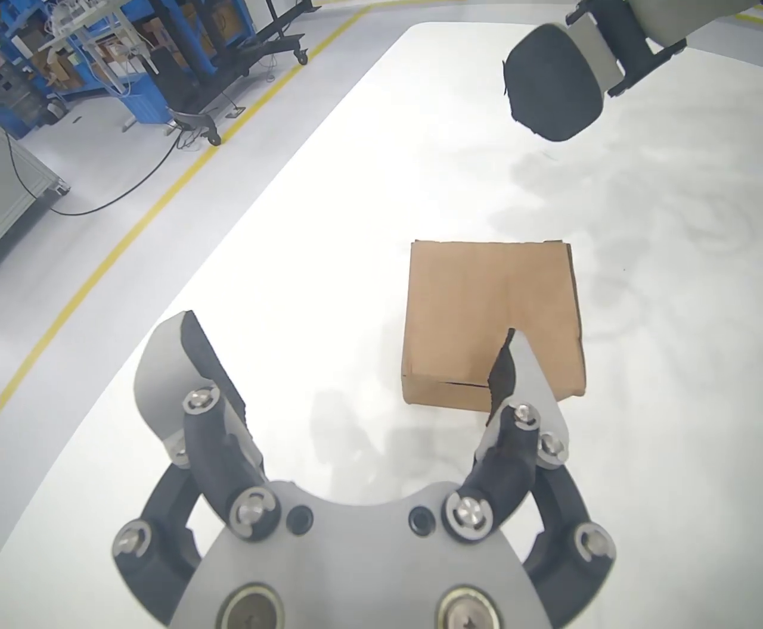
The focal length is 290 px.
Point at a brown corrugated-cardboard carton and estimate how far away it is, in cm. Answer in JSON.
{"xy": [467, 291], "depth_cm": 14.7}
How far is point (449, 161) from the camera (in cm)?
31.0
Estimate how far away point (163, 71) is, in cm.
157.0
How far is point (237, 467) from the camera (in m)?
0.065
